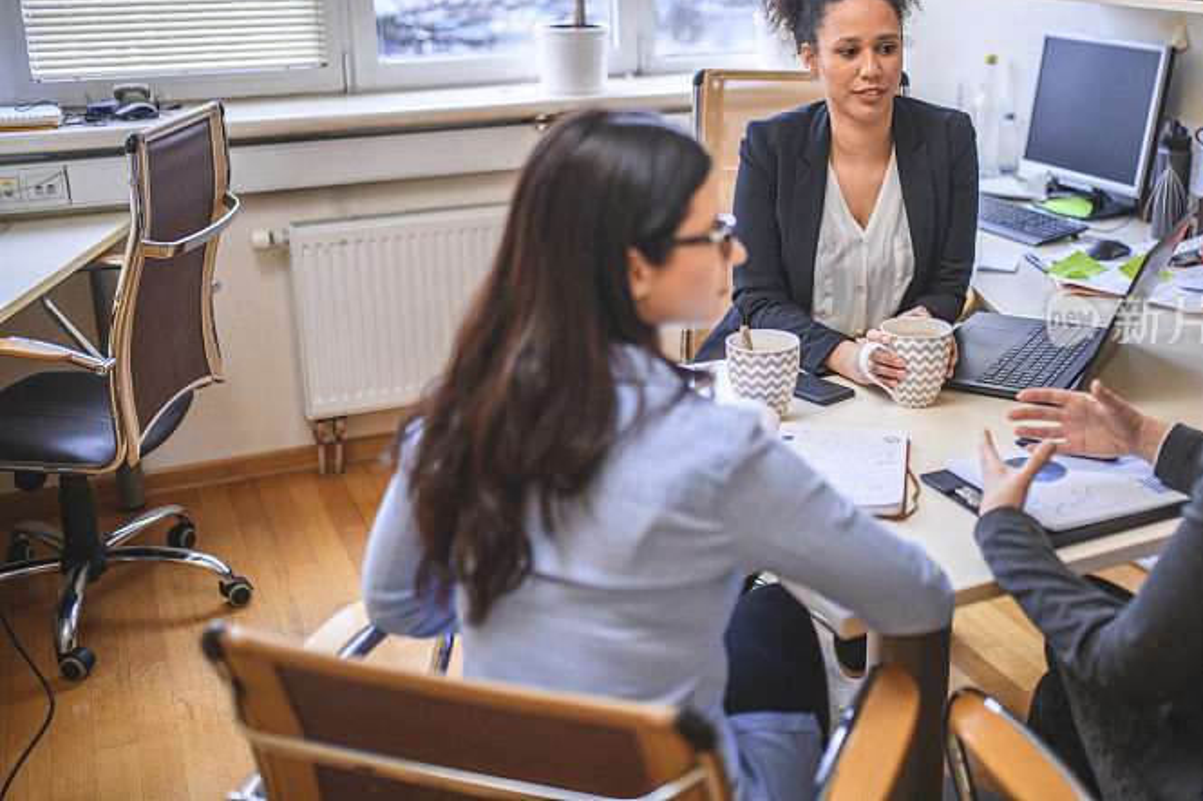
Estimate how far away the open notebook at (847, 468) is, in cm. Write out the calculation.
Edge pixels: (780, 437), (909, 446)
True size ≈ 15.9 cm
Size in pixels = sqrt((909 - 780)^2 + (446 - 437)^2) = 129 px
Focal length ≈ 1250 px
Depth = focal length * true size / size in pixels = 1250 * 15.9 / 129 = 154.1 cm
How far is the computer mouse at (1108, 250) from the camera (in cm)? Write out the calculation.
Edge pixels: (1086, 250), (1131, 250)
True size ≈ 9.0 cm
Size in pixels = 1131 - 1086 = 45 px
Depth = focal length * true size / size in pixels = 1250 * 9.0 / 45 = 250.0 cm
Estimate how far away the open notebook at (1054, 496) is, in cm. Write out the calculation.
Edge pixels: (952, 499), (1186, 496)
True size ≈ 27.3 cm
Size in pixels = sqrt((1186 - 952)^2 + (499 - 496)^2) = 234 px
Depth = focal length * true size / size in pixels = 1250 * 27.3 / 234 = 145.8 cm
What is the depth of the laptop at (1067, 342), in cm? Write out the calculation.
Edge pixels: (954, 332), (1195, 216)
True size ≈ 39.3 cm
Size in pixels = sqrt((1195 - 954)^2 + (332 - 216)^2) = 267 px
Depth = focal length * true size / size in pixels = 1250 * 39.3 / 267 = 184.0 cm
